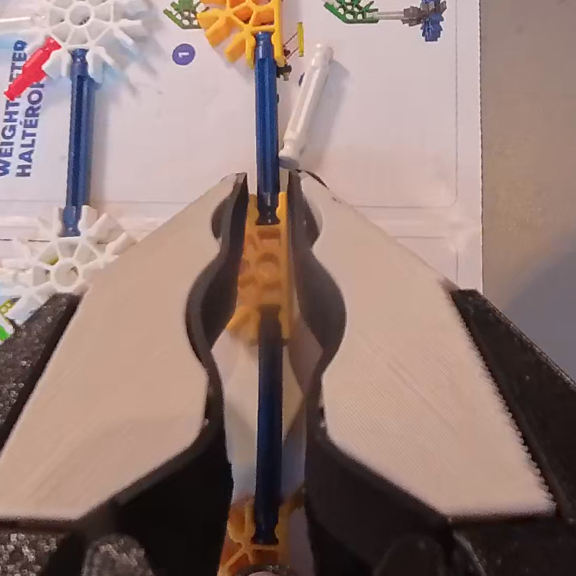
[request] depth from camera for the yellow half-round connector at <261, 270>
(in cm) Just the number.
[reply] 14.7
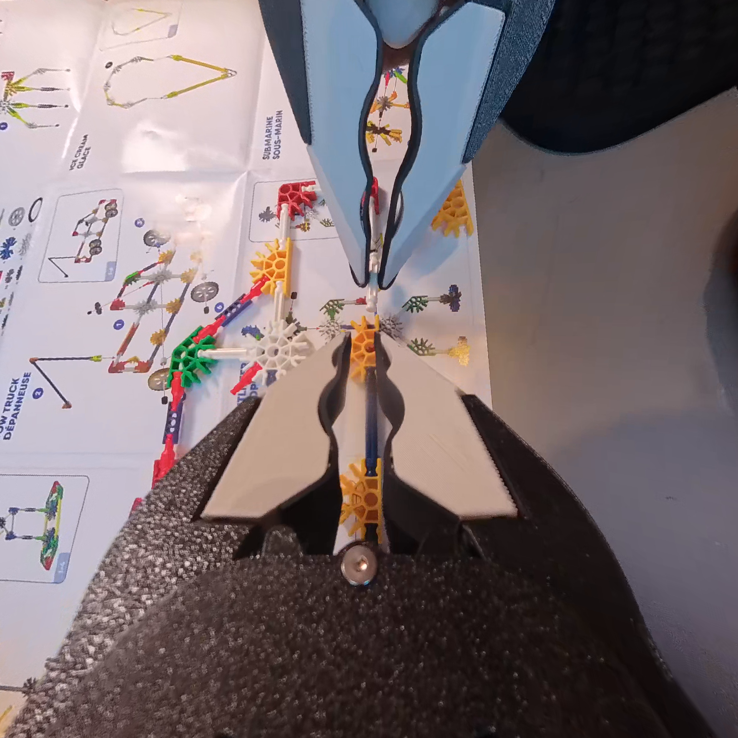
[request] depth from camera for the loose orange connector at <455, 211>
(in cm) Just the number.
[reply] 17.9
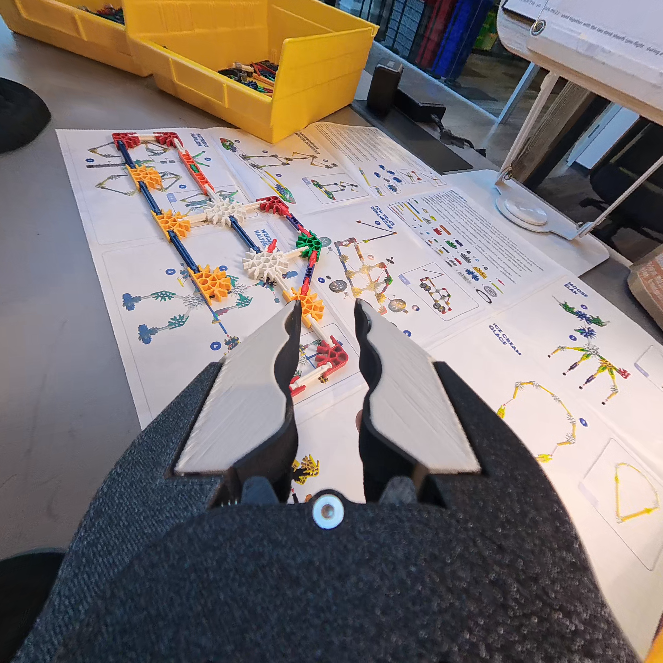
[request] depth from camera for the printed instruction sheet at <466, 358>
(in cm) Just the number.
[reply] 22.7
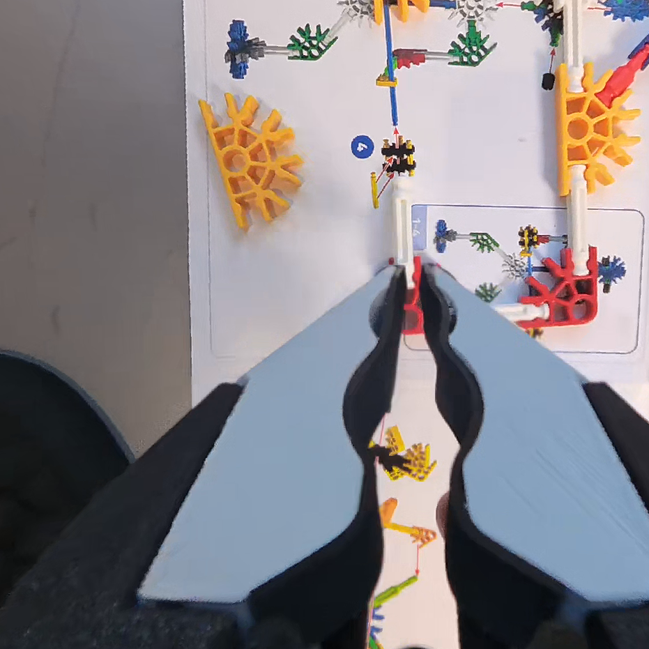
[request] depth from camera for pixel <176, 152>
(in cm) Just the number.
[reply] 17.8
